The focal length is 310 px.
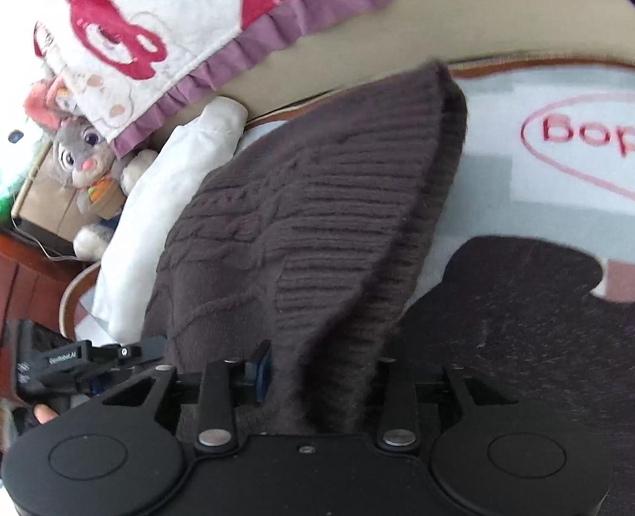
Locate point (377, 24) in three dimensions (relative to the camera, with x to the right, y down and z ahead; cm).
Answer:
(6.2, -23.4, 24.5)

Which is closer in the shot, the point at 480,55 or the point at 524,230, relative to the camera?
the point at 524,230

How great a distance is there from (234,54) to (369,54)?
0.176 m

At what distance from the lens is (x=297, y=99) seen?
1.316 feet

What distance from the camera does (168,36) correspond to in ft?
1.059

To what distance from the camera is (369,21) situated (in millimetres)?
245

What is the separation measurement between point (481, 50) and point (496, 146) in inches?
5.26

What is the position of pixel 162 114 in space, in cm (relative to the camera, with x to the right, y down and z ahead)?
(-28.7, -27.5, 49.4)

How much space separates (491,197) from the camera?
0.161 metres

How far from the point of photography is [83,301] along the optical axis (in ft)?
1.697

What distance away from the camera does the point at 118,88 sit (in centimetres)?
43.8

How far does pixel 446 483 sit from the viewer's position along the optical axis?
4.0 cm

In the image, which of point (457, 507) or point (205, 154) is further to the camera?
point (205, 154)

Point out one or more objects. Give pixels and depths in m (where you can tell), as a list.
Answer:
- quilt [153, 42]
- pillow [161, 205]: 0.361 m

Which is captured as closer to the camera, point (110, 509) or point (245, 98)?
point (110, 509)

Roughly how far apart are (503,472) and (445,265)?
0.136 m

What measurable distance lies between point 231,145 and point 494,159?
0.344 m

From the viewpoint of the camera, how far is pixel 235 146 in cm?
41.3
